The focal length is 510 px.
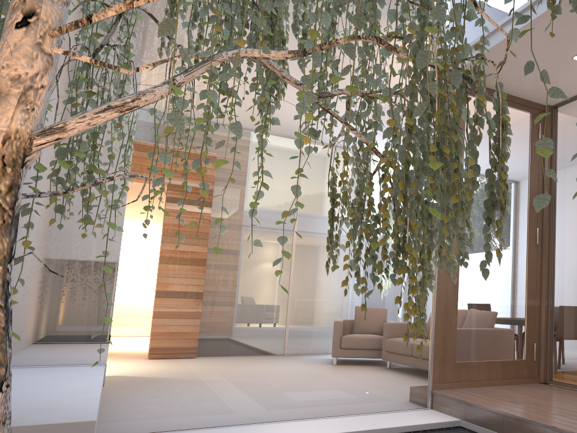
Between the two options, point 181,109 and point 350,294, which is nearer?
point 181,109

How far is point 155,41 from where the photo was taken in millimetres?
3424

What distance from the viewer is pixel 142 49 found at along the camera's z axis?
3.40 meters

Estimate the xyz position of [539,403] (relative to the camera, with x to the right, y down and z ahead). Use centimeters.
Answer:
(163, 123, 303)

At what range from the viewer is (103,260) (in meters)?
3.18

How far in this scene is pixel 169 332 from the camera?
3214 millimetres

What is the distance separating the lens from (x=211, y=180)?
340 cm

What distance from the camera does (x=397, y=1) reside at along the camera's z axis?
821mm

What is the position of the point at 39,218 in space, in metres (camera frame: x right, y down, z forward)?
(-1.26, 0.02, 3.13)

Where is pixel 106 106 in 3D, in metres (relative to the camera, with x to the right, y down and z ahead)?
(-0.31, -0.19, 1.02)

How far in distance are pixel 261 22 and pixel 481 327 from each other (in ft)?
11.5

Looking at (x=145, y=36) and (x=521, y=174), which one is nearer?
(x=145, y=36)

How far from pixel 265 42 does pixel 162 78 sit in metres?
1.84

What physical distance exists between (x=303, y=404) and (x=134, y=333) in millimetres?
1101

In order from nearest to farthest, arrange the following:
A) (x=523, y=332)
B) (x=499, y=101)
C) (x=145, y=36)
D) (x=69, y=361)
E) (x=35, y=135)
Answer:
(x=35, y=135) < (x=499, y=101) < (x=69, y=361) < (x=145, y=36) < (x=523, y=332)

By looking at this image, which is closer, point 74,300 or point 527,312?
point 74,300

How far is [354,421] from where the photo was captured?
3.26 metres

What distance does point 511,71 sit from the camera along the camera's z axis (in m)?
3.77

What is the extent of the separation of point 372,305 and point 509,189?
1590mm

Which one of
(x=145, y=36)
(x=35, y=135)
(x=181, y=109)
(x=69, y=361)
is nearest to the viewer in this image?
(x=35, y=135)

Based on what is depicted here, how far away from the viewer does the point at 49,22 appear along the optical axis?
0.98 meters

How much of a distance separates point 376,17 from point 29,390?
6.81ft

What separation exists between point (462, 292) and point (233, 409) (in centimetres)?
183
